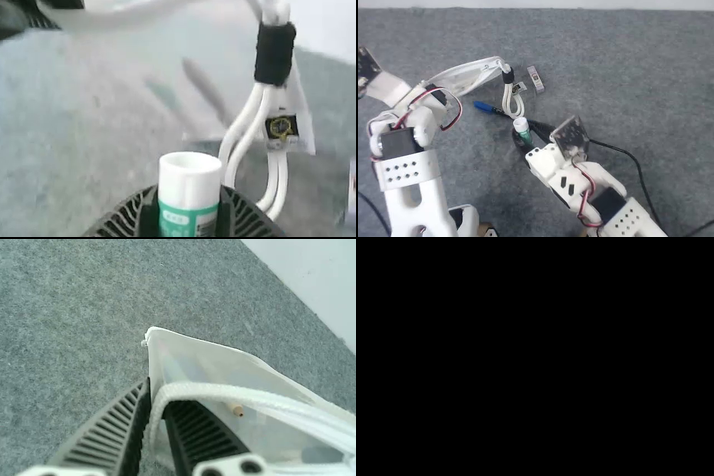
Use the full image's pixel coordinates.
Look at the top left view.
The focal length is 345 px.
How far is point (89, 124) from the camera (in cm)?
35.6
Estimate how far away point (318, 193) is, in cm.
27.7
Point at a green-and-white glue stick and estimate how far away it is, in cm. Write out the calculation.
Location: (184, 225)
Opposite edges: (159, 229), (214, 232)
Size in pixels = √((214 − 159)² + (232 − 229)²) = 55 px
Actual size ≈ 1.9 cm
Distance from the camera = focal length × actual size / size in pixels = 345 × 1.9 / 55 = 11.9 cm
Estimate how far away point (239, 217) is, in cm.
10.7
